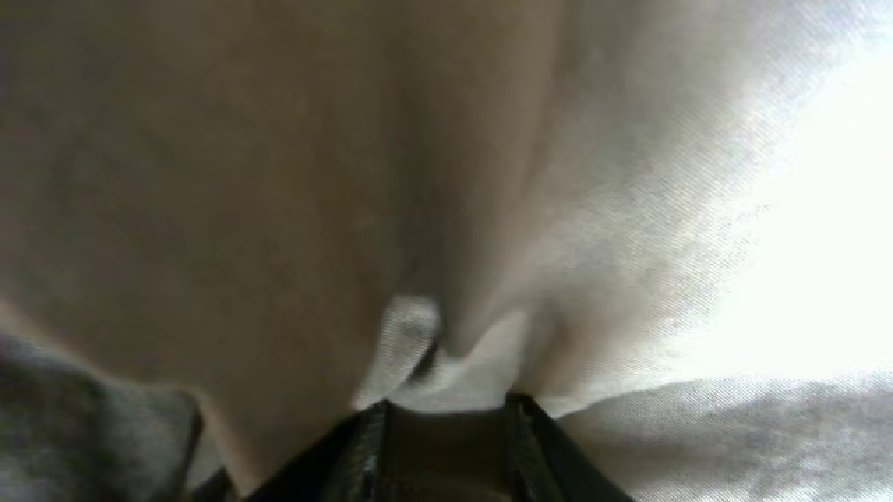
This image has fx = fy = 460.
### Which way and how far, horizontally and vertically, to line the fingers up with the cream garment located at (572, 179)? [m]
right 0.022, then up 0.050

### From the camera, how far is the cream garment located at (572, 179)? [m] Leave out the unit.
0.075

